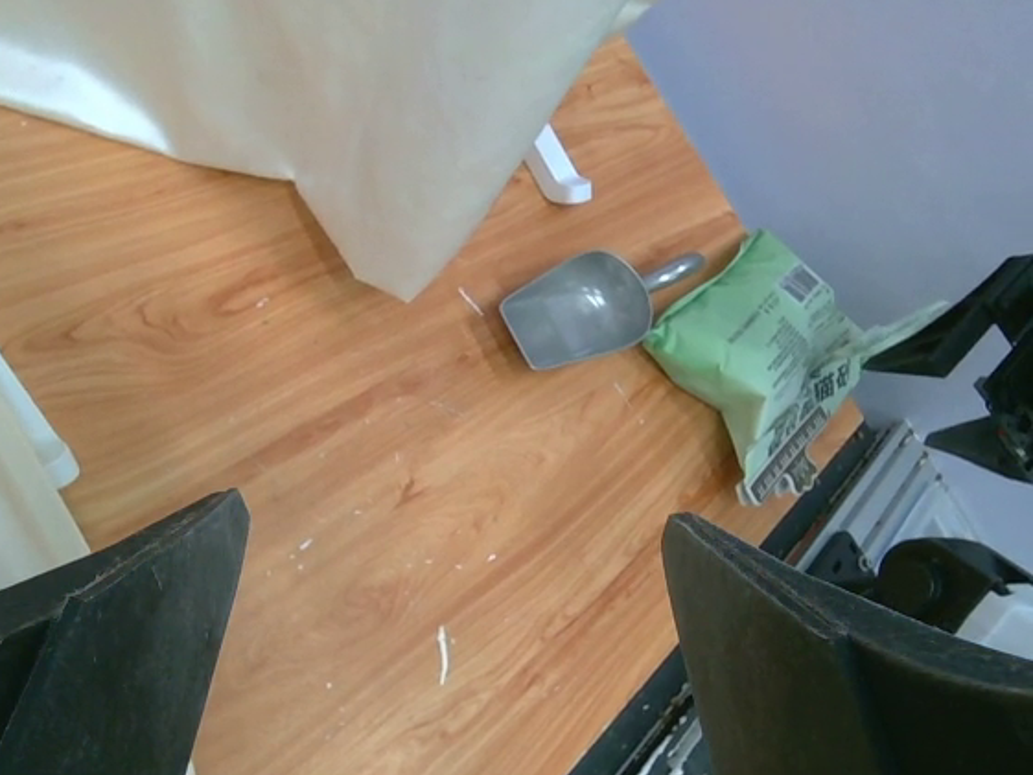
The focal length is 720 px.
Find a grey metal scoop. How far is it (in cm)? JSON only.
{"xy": [588, 308], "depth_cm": 54.7}
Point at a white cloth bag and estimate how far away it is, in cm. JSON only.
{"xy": [396, 96], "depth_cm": 35.0}
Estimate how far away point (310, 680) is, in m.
0.391
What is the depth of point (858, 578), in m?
0.611
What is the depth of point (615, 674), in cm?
49.3
